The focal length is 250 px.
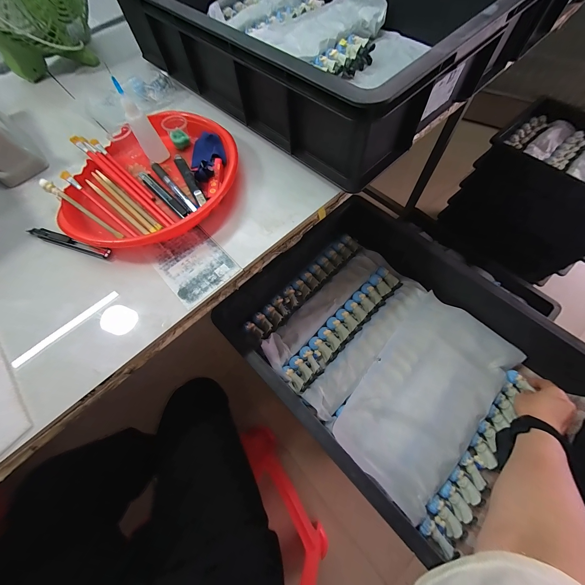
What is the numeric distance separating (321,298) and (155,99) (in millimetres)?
495

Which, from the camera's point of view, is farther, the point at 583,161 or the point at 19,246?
the point at 583,161

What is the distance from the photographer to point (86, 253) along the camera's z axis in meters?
0.333

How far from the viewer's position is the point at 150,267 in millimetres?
323

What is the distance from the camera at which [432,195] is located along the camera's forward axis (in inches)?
49.31

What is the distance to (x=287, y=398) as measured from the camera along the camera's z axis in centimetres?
38.5

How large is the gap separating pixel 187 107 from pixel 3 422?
0.543 metres

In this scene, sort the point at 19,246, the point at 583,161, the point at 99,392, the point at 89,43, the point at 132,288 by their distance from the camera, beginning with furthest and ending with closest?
the point at 583,161 > the point at 89,43 > the point at 19,246 > the point at 132,288 > the point at 99,392

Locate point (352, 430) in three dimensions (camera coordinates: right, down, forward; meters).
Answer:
(0.101, 0.234, 0.423)

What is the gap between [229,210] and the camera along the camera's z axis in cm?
35.6

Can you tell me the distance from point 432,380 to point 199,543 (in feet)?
1.424

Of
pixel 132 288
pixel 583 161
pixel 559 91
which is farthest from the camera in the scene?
pixel 559 91

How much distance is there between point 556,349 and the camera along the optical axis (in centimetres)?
44.2

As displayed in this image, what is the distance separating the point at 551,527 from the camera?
22.2cm

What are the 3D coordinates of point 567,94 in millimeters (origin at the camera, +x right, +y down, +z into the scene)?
(1392, -1003, 1262)

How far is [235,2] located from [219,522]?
994 mm

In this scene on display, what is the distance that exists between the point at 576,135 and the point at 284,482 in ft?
4.459

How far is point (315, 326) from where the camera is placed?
1.685ft

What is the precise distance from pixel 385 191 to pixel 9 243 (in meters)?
1.118

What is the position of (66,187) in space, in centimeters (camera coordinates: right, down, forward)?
(-32.2, -15.0, 35.6)

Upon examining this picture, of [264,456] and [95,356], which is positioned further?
[264,456]

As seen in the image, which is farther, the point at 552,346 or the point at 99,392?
the point at 552,346

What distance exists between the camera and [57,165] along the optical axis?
0.429 meters
